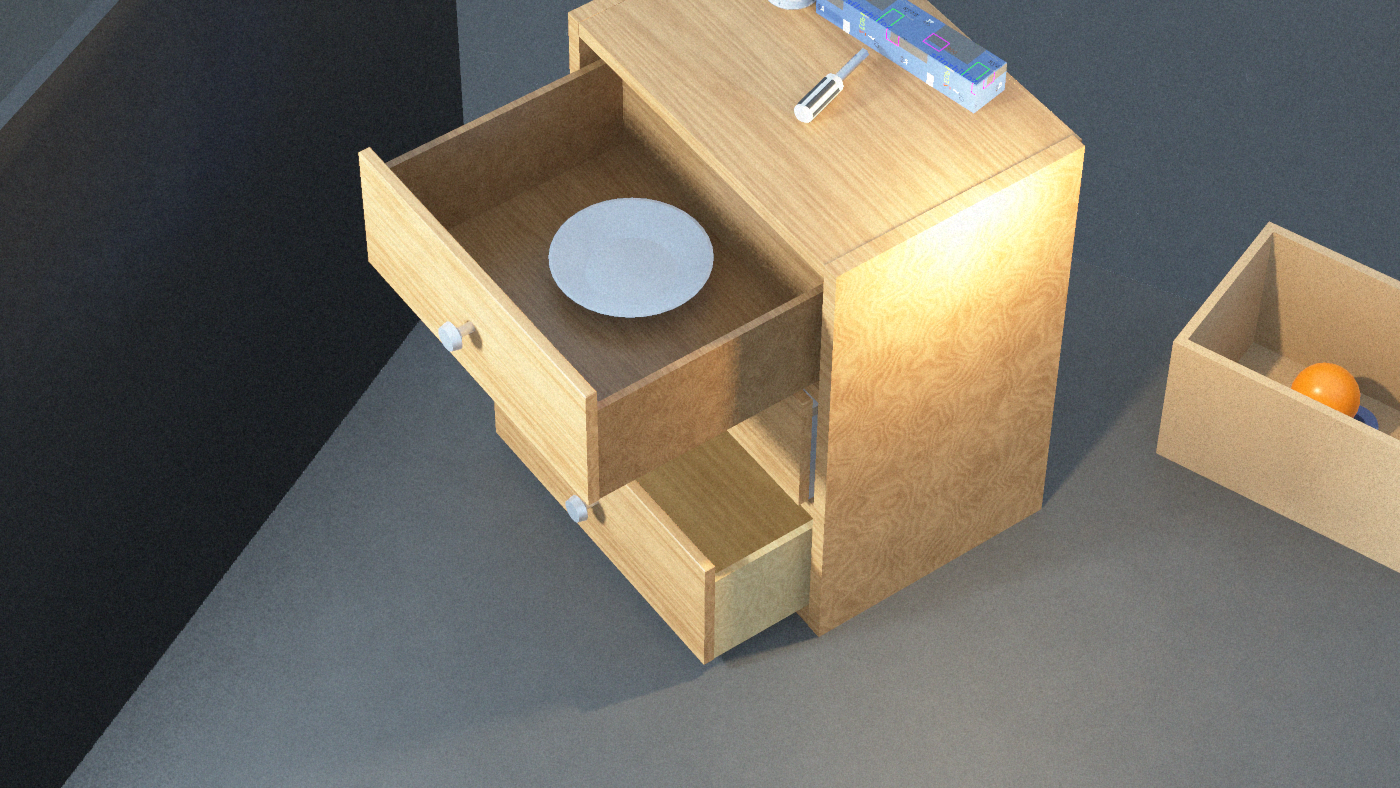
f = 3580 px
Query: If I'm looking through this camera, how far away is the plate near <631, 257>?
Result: roughly 3.36 m
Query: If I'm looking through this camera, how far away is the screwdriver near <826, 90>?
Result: roughly 3.25 m
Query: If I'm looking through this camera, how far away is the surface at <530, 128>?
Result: roughly 3.36 m
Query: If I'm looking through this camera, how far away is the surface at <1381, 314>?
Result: roughly 3.63 m
